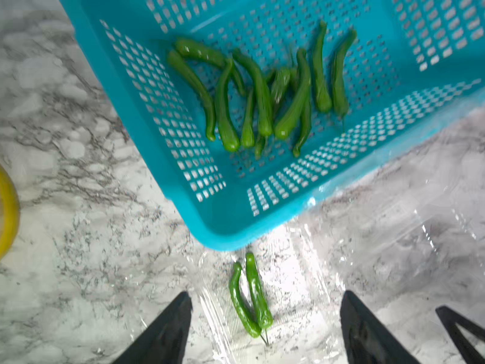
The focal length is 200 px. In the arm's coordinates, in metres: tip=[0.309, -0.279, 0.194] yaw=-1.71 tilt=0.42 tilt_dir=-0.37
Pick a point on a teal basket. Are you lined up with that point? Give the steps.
Teal basket: pixel (389, 126)
Going straight down, the gripper lands at: (251, 243)
Gap right in the image: about 0.143 m
Gap up in the image: about 0.099 m
Image right, in the arm's axes = (cos(yaw), sin(yaw)) = (cos(-1.71), sin(-1.71)) = (-0.139, -0.990)
Image up, in the arm's axes = (-sin(yaw), cos(yaw)) = (0.990, -0.139)
Move = gap right * image right + gap up * image up = 0.143 * (-0.139, -0.990) + 0.099 * (0.990, -0.139) = (0.078, -0.155) m
New position = tip + move = (0.309, -0.279) + (0.078, -0.155) = (0.387, -0.434) m
Distance to move = sqrt(0.078^2 + (-0.155)^2) = 0.174 m
Lined up (within 0.02 m)? 0.174 >= 0.02, so no
